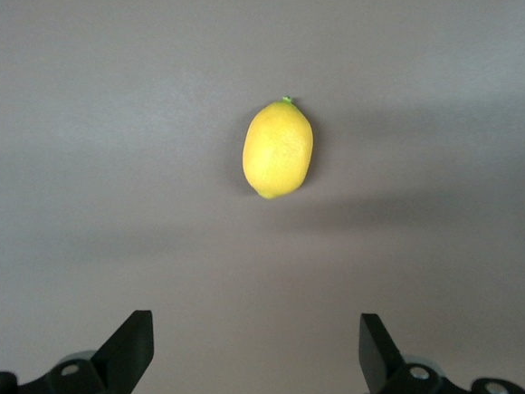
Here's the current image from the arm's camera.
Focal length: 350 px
[INFO] the lemon grip opening: 6.0 cm
